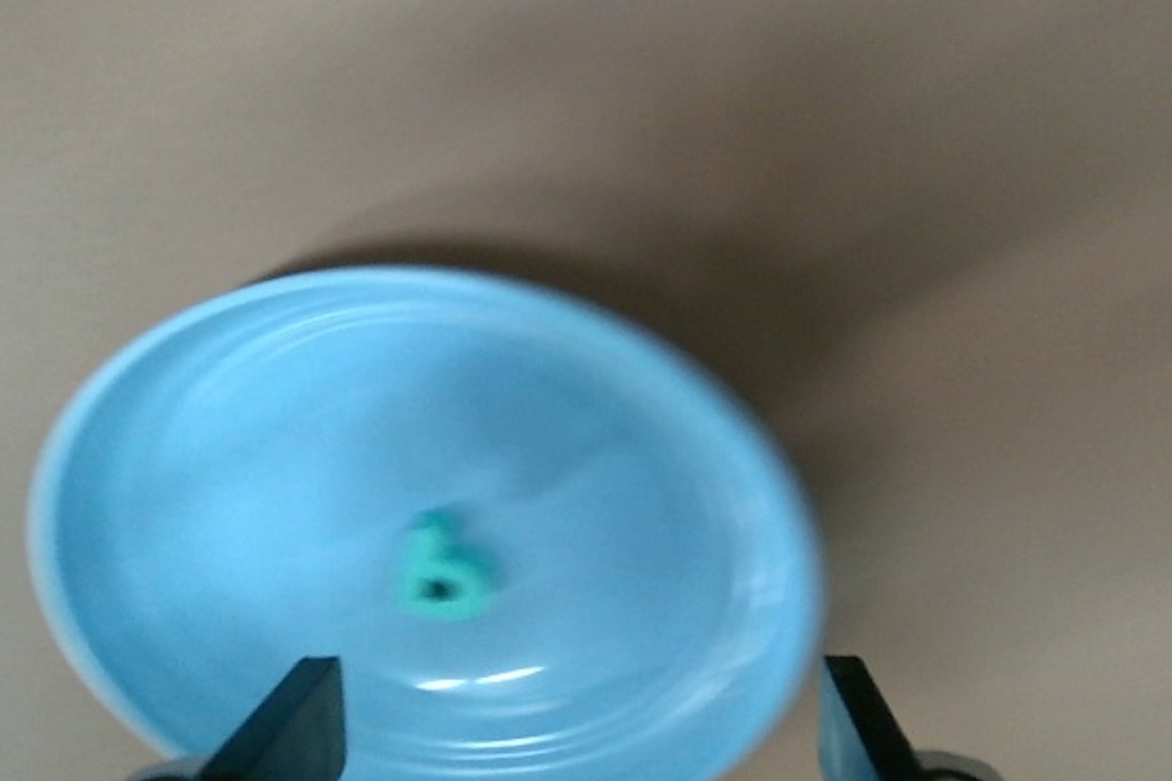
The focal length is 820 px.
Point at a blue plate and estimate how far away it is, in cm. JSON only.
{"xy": [208, 463], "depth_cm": 20.9}
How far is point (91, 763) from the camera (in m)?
0.277
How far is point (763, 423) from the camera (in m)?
0.214
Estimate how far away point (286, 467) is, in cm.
21.3
